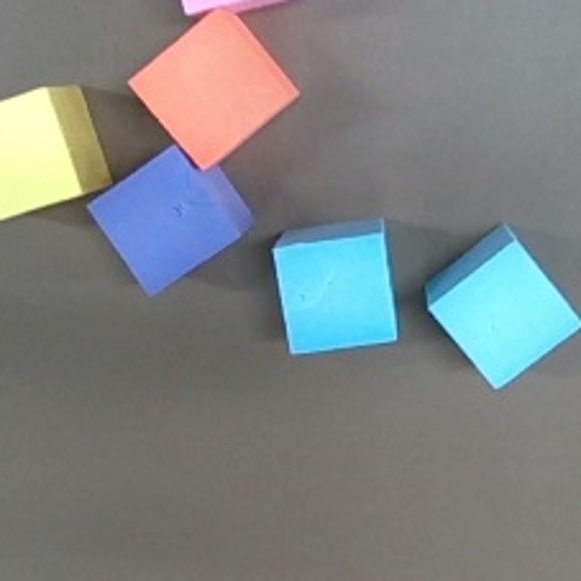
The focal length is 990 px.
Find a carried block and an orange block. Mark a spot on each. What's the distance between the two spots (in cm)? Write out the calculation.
Carried block: at (24, 152), depth ≈ 52.0 cm
Orange block: at (211, 83), depth ≈ 51.1 cm
Gap across the image ≈ 10.6 cm
Depth gap = 52.0 - 51.1 = 0.9 cm
Total distance = √(gap across the image² + depth gap²) = √(10.6² + 0.9²) = 10.6 cm
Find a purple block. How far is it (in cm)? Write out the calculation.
Position in the image: (172, 216)
Opposite edges: (141, 170), (203, 260)
Size in pixels = √((203 - 141)² + (260 - 170)²) = 109 px
True size ≈ 5.8 cm
Depth = focal length × true size / size in pixels = 990 × 5.8 / 109 = 52.7 cm
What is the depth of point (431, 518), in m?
0.617
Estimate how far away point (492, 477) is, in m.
0.611
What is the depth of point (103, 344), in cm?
60.2
